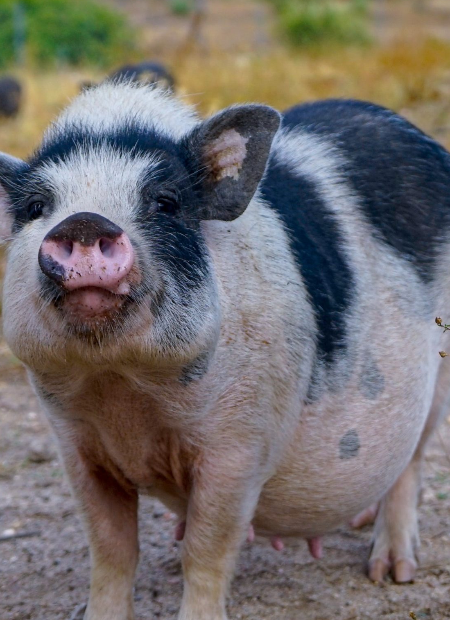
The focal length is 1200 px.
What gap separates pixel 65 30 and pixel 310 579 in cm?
2412

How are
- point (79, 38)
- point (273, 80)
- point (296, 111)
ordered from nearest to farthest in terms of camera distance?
1. point (296, 111)
2. point (273, 80)
3. point (79, 38)

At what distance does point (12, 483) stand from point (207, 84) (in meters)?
9.75

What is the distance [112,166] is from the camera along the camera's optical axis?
299 cm

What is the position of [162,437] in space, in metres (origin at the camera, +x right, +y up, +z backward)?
(-0.17, -0.34, -3.24)

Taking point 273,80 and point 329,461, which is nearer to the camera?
point 329,461

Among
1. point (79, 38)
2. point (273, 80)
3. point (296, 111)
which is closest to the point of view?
point (296, 111)

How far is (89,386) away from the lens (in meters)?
3.08

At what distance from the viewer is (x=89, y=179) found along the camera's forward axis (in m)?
2.95

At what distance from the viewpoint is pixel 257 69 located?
49.7ft

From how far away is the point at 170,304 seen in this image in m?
2.84

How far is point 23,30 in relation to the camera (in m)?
25.2

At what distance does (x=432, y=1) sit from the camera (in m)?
44.6

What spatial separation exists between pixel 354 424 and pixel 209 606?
0.68 metres

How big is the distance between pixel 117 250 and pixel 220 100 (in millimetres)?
10618

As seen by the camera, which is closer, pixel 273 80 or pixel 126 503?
pixel 126 503

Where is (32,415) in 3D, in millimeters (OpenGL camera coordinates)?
(-915, -504, -5751)

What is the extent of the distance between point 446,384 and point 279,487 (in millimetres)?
975

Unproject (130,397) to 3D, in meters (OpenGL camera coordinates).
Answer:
(-0.24, -0.23, -3.11)

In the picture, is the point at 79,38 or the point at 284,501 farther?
the point at 79,38

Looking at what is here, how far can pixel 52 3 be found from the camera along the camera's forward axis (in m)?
28.8

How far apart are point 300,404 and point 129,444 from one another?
1.69ft

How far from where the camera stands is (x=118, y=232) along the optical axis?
263cm
